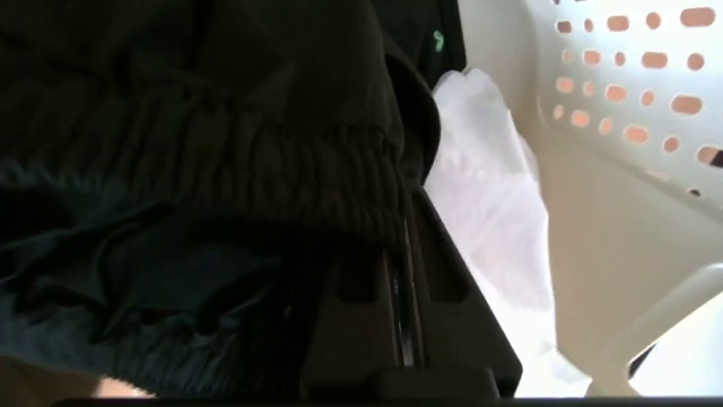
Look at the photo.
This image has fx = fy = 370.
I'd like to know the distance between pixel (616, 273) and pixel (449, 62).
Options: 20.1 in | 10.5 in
10.5 in
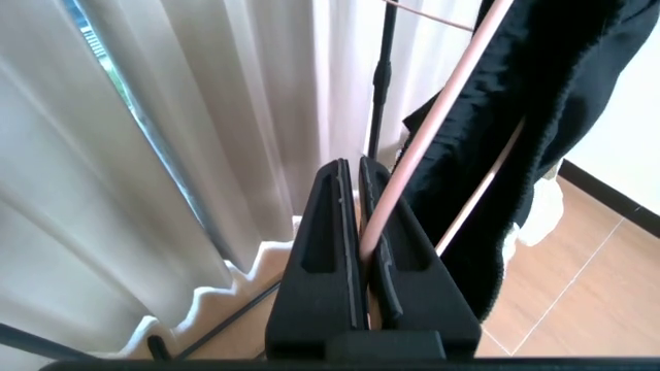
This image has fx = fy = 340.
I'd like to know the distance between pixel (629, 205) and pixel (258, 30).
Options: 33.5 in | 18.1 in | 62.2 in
62.2 in
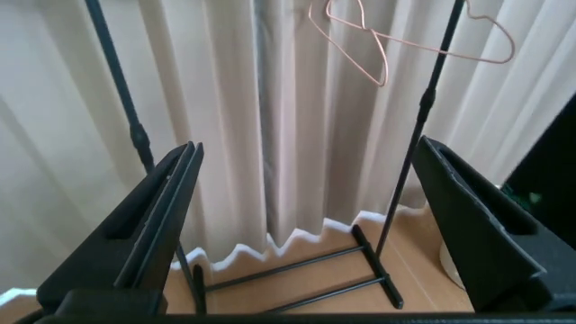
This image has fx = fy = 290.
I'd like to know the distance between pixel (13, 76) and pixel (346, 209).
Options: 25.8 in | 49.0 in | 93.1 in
49.0 in
